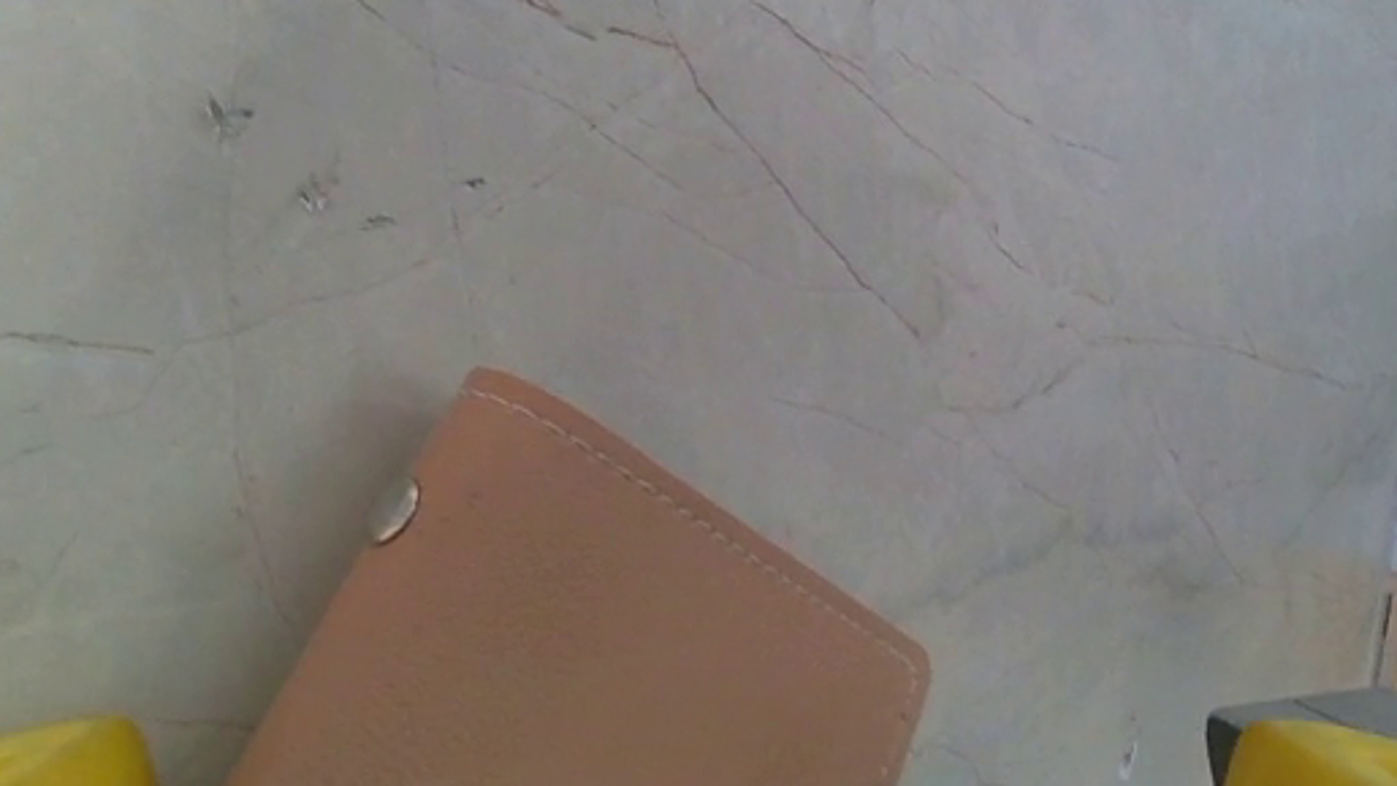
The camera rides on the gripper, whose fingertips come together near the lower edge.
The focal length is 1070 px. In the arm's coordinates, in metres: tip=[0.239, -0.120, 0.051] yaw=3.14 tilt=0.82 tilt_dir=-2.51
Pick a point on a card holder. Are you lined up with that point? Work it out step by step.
Card holder: pixel (535, 781)
Spot straight below the gripper: (612, 746)
Gap right in the image ≈ -0.008 m
Gap up in the image ≈ -0.002 m
Image right, in the arm's axes = (cos(yaw), sin(yaw)) = (cos(3.14), sin(3.14)) = (-1.000, 0.002)
Image up, in the arm's axes = (-sin(yaw), cos(yaw)) = (-0.002, -1.000)
Move = gap right × image right + gap up × image up = -0.008 × (-1.000, 0.002) + (-0.002) × (-0.002, -1.000) = (0.008, 0.002) m
New position = tip + move = (0.239, -0.120) + (0.008, 0.002) = (0.247, -0.118) m
Distance to move = √(0.008² + 0.002²) = 0.008 m
Lined up (within 0.02 m)? 0.008 < 0.02, so yes
